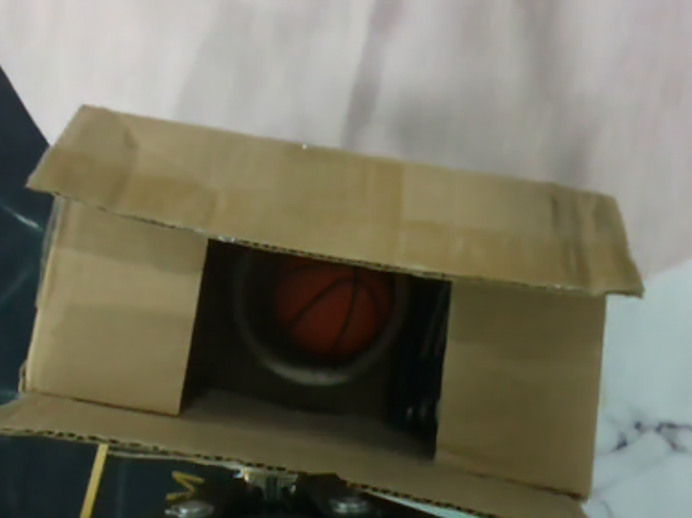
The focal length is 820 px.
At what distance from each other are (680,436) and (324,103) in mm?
258

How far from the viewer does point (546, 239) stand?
0.294 metres

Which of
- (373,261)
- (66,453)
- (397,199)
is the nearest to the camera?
(373,261)

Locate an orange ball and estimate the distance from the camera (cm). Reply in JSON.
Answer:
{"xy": [333, 309], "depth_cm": 38.5}

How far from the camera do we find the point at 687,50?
458 mm

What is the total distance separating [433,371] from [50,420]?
18.6cm

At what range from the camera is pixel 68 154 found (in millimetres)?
285

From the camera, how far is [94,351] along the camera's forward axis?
299 millimetres

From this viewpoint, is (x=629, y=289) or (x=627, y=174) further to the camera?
(x=627, y=174)

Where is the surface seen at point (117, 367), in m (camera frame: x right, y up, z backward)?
(-0.084, -0.040, -0.300)

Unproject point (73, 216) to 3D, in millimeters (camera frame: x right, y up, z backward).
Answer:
(-101, 16, -301)

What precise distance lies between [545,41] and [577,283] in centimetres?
21.7

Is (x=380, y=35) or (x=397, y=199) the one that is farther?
(x=380, y=35)

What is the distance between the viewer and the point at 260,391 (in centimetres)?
38.7

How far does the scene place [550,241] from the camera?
29.3 cm

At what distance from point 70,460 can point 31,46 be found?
22.6 centimetres

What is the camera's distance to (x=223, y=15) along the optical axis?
44.8 cm

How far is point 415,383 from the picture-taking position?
0.407 metres
